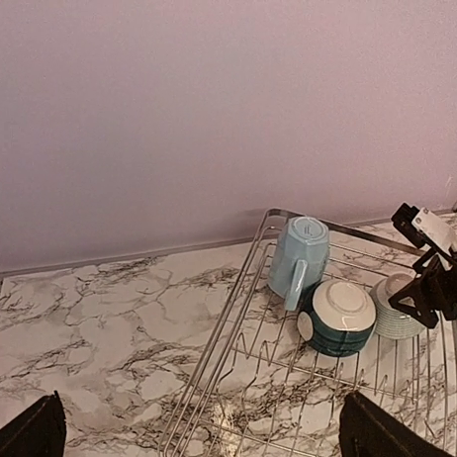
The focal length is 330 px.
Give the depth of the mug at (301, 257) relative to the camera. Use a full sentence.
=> The z-distance from the camera to the mug at (301, 257) is 0.430 metres.
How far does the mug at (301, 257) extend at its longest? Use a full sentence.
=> A ruler laid along the mug at (301, 257) would read about 0.130 metres.
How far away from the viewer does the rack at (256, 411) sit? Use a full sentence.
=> The camera depth at the rack at (256, 411) is 0.386 metres.
